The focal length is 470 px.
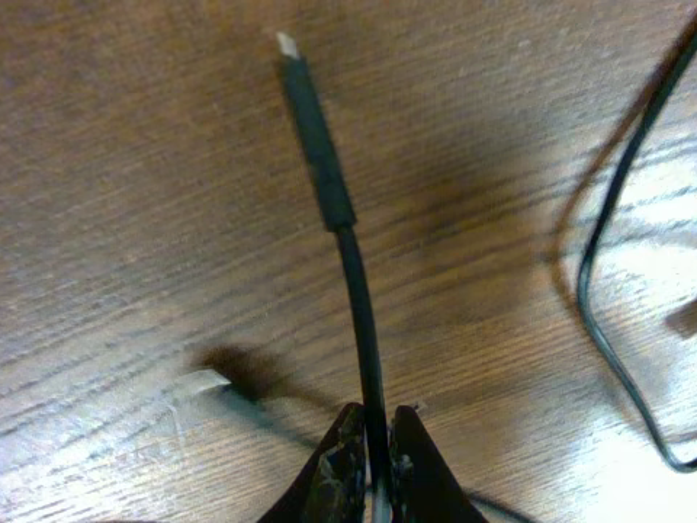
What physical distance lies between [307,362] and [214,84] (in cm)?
7.3

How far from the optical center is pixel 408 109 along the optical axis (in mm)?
111

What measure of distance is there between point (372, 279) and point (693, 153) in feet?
0.316

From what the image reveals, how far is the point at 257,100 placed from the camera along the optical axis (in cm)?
10.6

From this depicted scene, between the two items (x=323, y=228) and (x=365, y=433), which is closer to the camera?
(x=365, y=433)

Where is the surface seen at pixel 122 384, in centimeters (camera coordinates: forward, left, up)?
(12.6, 5.8, -3.2)

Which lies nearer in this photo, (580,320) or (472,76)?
(472,76)

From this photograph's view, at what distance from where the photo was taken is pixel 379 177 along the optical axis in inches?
4.54

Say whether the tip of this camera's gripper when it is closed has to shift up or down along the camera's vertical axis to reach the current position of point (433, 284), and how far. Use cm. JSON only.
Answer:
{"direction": "up", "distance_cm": 2.8}

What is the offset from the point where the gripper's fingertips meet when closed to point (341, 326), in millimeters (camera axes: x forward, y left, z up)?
(33, 9, 16)

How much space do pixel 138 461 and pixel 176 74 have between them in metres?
0.103

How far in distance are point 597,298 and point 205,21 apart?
0.413 feet

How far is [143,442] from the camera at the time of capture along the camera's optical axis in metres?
0.133

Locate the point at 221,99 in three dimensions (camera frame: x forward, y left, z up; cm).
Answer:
(10.6, 2.7, 3.5)

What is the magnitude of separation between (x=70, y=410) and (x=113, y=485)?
27mm

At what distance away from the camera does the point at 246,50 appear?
4.04 inches

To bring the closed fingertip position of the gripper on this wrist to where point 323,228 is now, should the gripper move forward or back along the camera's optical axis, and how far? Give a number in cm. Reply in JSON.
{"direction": "forward", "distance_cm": 2.3}

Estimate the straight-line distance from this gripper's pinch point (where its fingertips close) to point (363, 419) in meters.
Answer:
0.011

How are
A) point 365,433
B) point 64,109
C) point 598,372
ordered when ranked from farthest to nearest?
point 598,372 > point 64,109 > point 365,433

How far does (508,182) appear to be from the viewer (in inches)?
4.70

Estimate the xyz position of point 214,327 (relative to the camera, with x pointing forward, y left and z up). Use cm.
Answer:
(12.4, 3.4, -1.7)

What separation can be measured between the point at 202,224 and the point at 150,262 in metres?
0.016

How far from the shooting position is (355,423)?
83 mm

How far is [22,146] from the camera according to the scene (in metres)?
0.105

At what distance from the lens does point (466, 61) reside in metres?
0.108

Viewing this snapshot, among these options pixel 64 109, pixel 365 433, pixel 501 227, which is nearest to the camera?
pixel 365 433

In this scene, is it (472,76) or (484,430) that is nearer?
(472,76)
